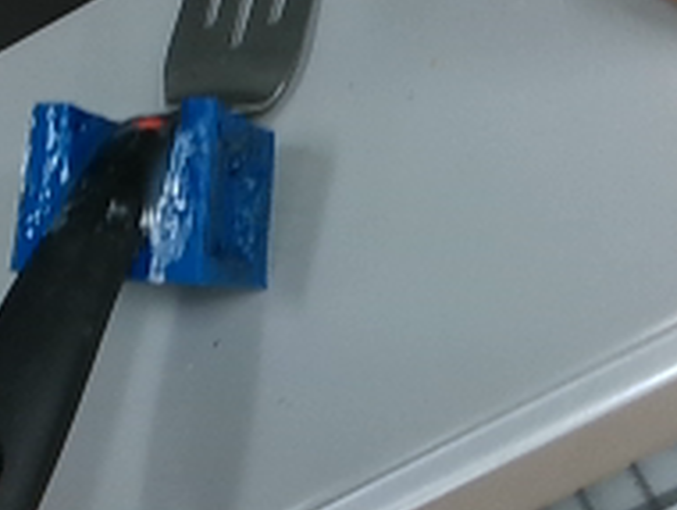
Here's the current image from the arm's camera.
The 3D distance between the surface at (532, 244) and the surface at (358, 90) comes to 6.6 cm.
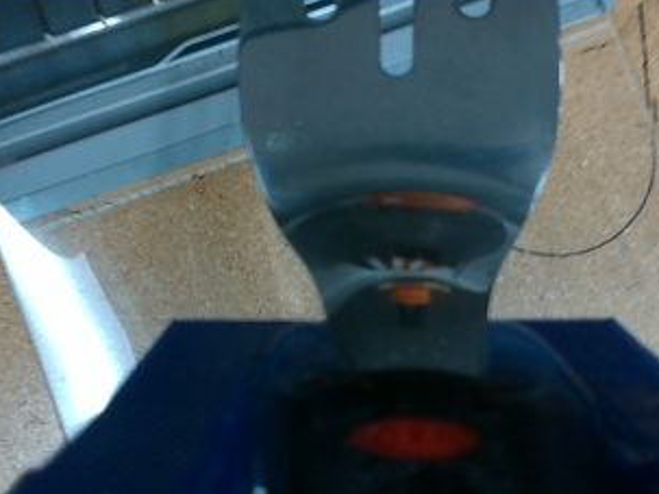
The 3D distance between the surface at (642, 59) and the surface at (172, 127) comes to 26.1 cm.
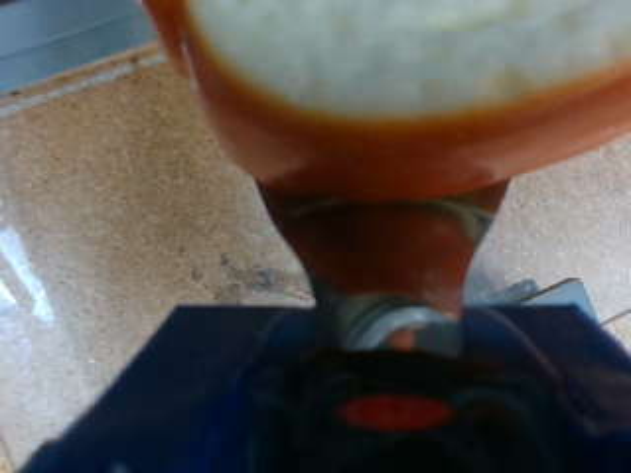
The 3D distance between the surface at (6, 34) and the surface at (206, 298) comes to 12.5 cm.
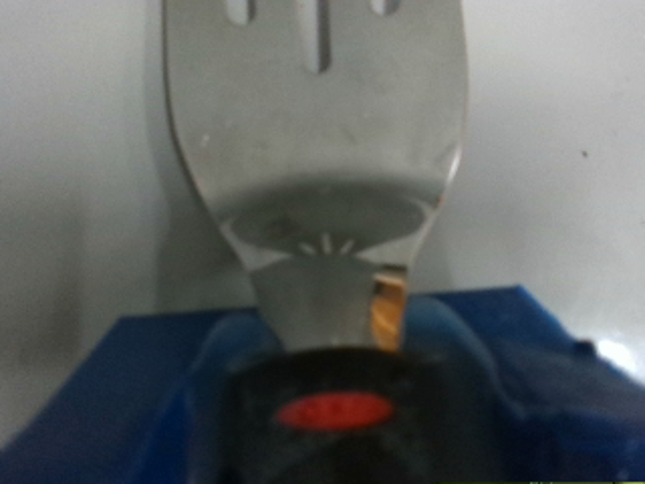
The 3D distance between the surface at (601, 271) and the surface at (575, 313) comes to 0.7 cm.
